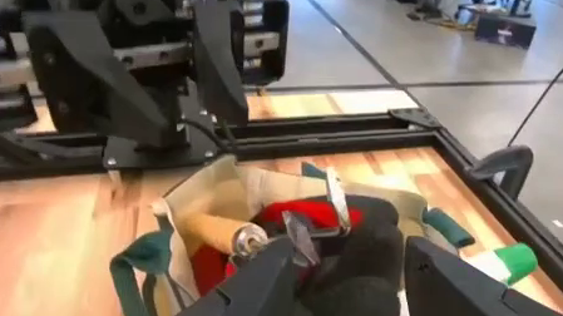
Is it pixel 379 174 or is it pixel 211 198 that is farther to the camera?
pixel 379 174

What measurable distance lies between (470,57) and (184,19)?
3744 millimetres

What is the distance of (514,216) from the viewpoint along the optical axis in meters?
0.417

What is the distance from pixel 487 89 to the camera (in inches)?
114.53

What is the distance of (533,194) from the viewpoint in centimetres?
186.8

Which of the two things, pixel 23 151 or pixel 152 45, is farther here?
pixel 23 151

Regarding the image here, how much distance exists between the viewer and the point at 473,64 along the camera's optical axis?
3298 mm

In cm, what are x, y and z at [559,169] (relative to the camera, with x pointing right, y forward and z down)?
(148.9, 205.0, 6.1)

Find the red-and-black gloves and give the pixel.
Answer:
(345, 242)

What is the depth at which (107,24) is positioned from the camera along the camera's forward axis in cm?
21.9

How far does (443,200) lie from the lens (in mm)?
459

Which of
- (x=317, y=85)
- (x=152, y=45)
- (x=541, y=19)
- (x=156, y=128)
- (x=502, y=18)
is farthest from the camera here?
(x=541, y=19)

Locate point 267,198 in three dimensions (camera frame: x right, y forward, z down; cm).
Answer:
(-0.8, 25.2, 2.5)

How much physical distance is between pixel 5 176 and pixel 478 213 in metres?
0.526

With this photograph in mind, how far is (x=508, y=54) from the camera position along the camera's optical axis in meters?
3.556

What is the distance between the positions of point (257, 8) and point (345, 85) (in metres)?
2.679

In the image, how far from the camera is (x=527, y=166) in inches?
19.14
